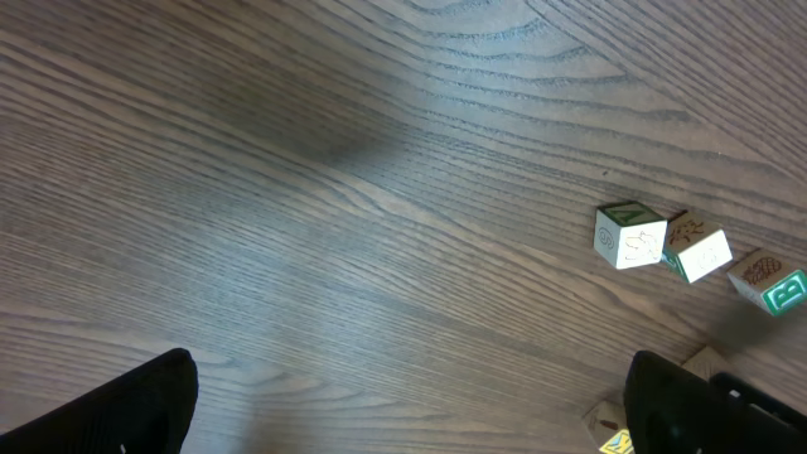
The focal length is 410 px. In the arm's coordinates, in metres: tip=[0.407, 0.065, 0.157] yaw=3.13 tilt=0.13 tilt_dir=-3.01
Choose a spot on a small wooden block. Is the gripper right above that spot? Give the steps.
Small wooden block: at (696, 254)
Spot straight below the gripper: (370, 168)
Offset right in the picture ~ 0.206 m
Offset up in the picture ~ -0.053 m
Picture right, in the arm's axes = (cos(yaw), sin(yaw)) = (cos(3.13), sin(3.13)) = (-1.000, 0.012)
Picture up, in the arm's axes = (-sin(yaw), cos(yaw)) = (-0.012, -1.000)
Move = offset right * picture right + offset up * picture up = 0.206 * (-1.000, 0.012) + (-0.053) * (-0.012, -1.000) = (-0.205, 0.055) m
Goal = tip + move = (0.407, 0.065) + (-0.205, 0.055) = (0.202, 0.120) m
Distance to move = sqrt((-0.205)**2 + 0.055**2) = 0.212 m
Lined up (within 0.02 m)? 0.212 >= 0.02, so no
